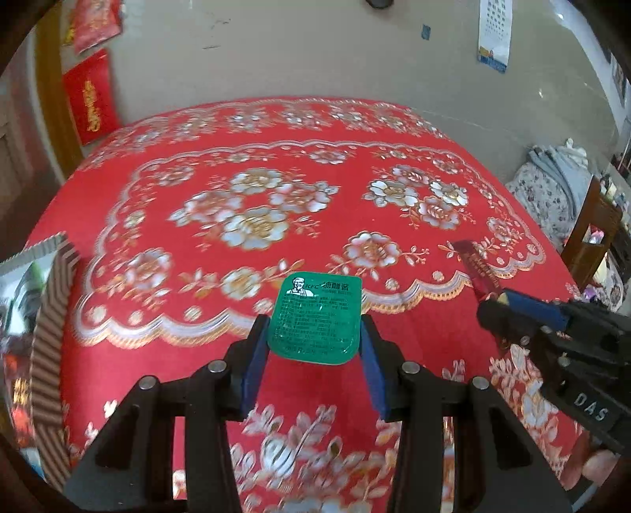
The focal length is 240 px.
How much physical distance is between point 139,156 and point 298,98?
395mm

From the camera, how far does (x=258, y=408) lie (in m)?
0.12

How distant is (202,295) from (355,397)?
125mm

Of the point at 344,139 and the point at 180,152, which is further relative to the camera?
the point at 344,139

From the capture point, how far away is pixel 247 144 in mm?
313

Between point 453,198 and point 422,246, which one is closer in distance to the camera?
point 422,246

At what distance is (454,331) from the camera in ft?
0.52

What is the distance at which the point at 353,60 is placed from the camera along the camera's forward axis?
460mm

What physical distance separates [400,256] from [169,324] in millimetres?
192

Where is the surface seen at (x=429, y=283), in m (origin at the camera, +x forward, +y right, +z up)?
(0.186, 0.098, -0.019)

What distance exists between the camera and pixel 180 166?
0.27m

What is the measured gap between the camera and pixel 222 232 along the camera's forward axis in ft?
0.66

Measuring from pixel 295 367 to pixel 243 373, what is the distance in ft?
0.23

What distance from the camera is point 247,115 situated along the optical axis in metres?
0.40

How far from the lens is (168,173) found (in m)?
0.26

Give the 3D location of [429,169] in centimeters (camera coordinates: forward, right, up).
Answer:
(31.5, 17.5, 13.6)

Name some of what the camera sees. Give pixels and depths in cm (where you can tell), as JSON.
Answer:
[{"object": "green sauce tub", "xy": [316, 319], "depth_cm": 11.2}, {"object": "striped box", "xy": [49, 336]}, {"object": "red flowered tablecloth", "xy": [276, 190], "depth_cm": 24.6}]
